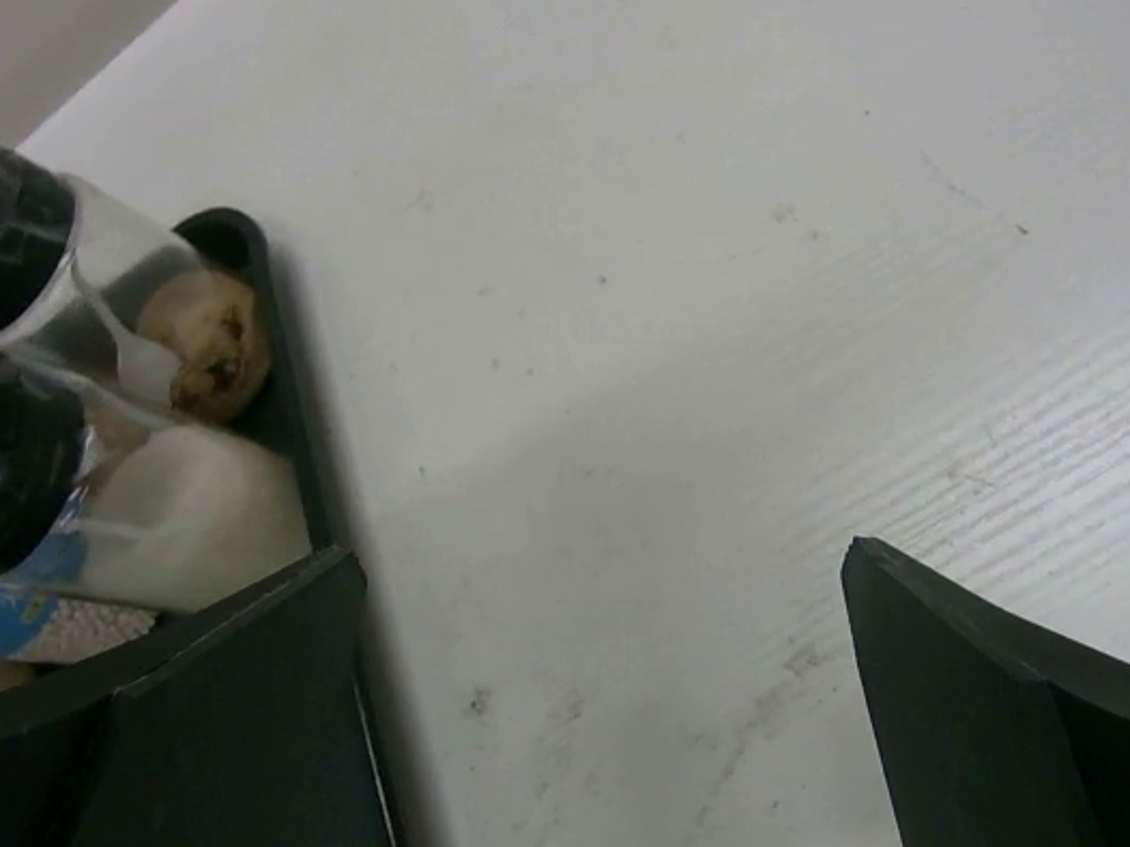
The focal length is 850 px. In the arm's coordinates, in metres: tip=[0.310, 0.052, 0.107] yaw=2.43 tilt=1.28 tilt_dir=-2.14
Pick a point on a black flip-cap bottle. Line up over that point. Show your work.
Black flip-cap bottle: pixel (11, 428)
Where the gripper would land: (757, 633)
Gap right in the picture ~ -0.155 m
Gap up in the picture ~ 0.048 m
Picture right, in the arm's axes = (cos(yaw), sin(yaw)) = (cos(2.43), sin(2.43)) = (-0.757, 0.653)
Picture up, in the arm's axes = (-sin(yaw), cos(yaw)) = (-0.653, -0.757)
Move = gap right * picture right + gap up * picture up = -0.155 * (-0.757, 0.653) + 0.048 * (-0.653, -0.757) = (0.086, -0.138) m
Target = tip + move = (0.310, 0.052) + (0.086, -0.138) = (0.396, -0.086) m
Length of the move = sqrt(0.086**2 + (-0.138)**2) = 0.163 m
Lined up before the move (within 0.02 m)? 0.163 >= 0.02, so no
